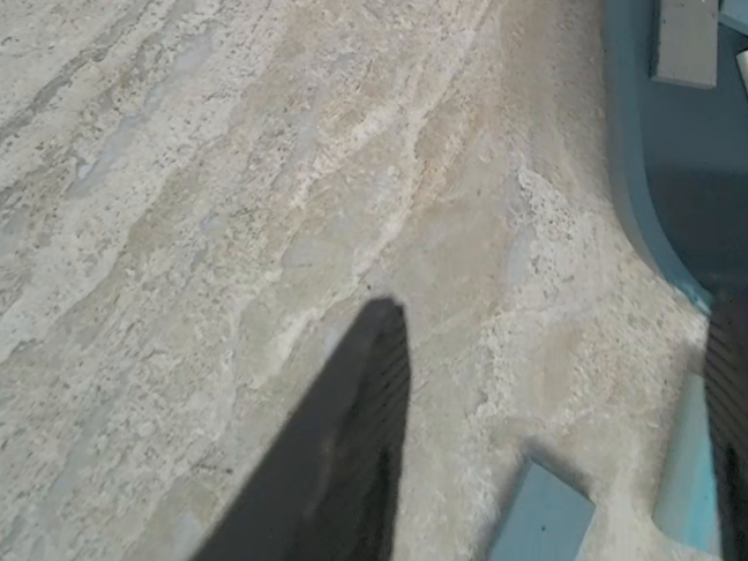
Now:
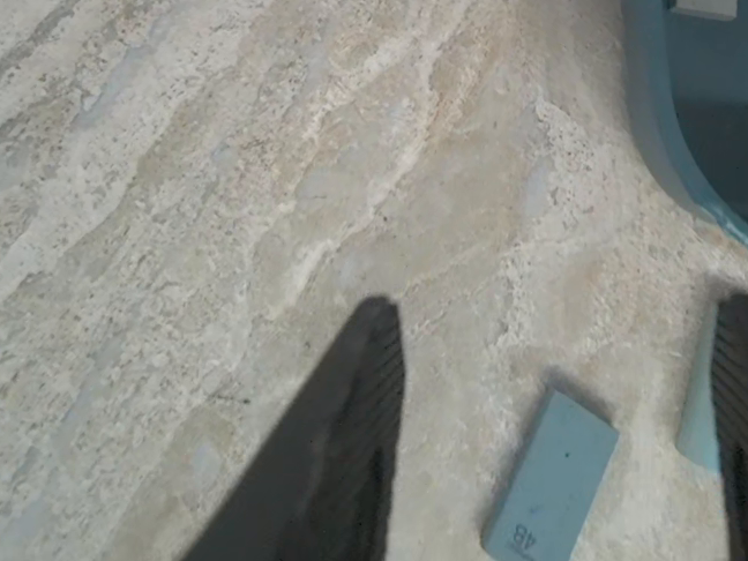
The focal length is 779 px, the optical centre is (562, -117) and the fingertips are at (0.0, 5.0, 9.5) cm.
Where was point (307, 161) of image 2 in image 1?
[294, 229]
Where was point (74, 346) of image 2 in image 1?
[62, 414]
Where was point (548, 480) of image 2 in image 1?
[525, 554]
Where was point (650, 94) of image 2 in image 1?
[627, 160]
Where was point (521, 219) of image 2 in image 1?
[502, 288]
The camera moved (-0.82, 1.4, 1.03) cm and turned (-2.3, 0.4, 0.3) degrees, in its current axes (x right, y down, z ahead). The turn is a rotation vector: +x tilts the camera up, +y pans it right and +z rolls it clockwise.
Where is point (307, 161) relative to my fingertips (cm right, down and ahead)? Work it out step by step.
Match in image 1: (294, 229)
Lens distortion: small, but non-square pixels can throw off triangulation
Depth: about 25.9 cm
Right of the camera: about -8.5 cm
Down from the camera: about 8.6 cm
Offset = (right, down, depth) - fingertips = (-8.5, 8.6, 25.9) - (0.0, 5.0, 9.5) = (-8.5, 3.6, 16.4) cm
If I closed now, would that point be between the fingertips? no
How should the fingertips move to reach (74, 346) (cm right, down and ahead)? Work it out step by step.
Match in image 1: (62, 414)
Lens distortion: small, but non-square pixels can throw off triangulation
Depth: about 22.9 cm
Right of the camera: about -14.4 cm
Down from the camera: about 12.8 cm
Offset = (right, down, depth) - fingertips = (-14.4, 12.8, 22.9) - (0.0, 5.0, 9.5) = (-14.4, 7.8, 13.4) cm
If I closed now, would that point be between the fingertips? no
